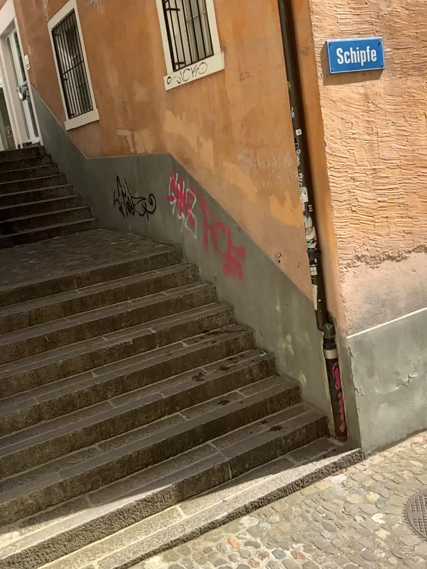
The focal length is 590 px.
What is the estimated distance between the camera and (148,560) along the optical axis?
358cm

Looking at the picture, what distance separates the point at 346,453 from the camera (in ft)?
14.3

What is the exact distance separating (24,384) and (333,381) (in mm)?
2366

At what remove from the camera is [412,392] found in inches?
182

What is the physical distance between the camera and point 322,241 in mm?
4079

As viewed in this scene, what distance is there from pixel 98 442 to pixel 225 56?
311 centimetres

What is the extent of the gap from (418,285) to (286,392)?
137 cm

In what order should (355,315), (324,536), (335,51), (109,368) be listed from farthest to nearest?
(109,368)
(355,315)
(335,51)
(324,536)

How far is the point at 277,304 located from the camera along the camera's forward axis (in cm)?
479

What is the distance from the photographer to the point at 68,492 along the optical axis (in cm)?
398

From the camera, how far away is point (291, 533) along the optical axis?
3663 mm

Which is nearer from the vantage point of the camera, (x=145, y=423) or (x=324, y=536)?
(x=324, y=536)

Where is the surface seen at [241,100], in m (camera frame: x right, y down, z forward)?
(0.23, -1.47, 4.65)

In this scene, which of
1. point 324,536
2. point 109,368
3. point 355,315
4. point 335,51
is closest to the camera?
point 324,536

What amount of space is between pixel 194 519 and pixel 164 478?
37 cm

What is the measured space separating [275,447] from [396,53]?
3015 mm

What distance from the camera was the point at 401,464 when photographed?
4.23 meters

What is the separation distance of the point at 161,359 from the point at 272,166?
1851 mm

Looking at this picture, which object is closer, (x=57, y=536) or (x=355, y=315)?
(x=57, y=536)

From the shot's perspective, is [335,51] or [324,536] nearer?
[324,536]

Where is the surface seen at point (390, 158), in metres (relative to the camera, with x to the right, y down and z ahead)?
(1.30, -0.92, 4.24)

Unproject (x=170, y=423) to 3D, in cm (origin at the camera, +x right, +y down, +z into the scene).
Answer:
(-32, 104, 446)

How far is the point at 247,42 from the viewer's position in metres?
4.39
